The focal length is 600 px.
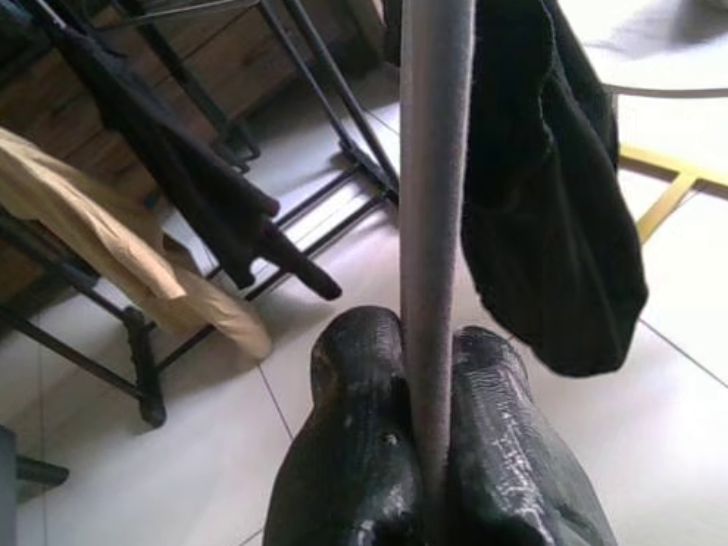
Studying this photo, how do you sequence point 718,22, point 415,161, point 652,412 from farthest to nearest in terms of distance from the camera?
1. point 652,412
2. point 718,22
3. point 415,161

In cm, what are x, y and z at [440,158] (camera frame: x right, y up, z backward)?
(0.8, 1.1, -6.0)

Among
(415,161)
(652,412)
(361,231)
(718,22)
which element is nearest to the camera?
(415,161)

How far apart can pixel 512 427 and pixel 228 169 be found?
2.950 ft

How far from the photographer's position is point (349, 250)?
4.097 ft

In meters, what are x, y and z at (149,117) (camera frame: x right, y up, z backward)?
(-0.311, 0.224, -0.858)

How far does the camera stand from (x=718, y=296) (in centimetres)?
84.2

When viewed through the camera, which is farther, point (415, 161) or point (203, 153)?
point (203, 153)

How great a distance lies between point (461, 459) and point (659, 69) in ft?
1.92

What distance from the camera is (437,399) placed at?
6.4 centimetres

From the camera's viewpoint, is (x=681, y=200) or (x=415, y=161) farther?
(x=681, y=200)

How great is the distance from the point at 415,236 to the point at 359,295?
1.10 metres

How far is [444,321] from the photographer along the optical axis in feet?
0.20

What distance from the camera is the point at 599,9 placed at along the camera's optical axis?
643 mm

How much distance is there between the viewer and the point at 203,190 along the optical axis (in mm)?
935

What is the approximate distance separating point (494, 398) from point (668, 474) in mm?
810

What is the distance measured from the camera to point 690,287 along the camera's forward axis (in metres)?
0.86

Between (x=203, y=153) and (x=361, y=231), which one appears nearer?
(x=203, y=153)

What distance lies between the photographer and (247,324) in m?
1.12

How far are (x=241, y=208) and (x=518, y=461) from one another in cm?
91.8

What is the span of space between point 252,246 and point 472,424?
95.3cm

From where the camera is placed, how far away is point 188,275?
3.319 feet

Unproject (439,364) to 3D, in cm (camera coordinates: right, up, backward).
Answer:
(0.8, -1.0, -6.3)
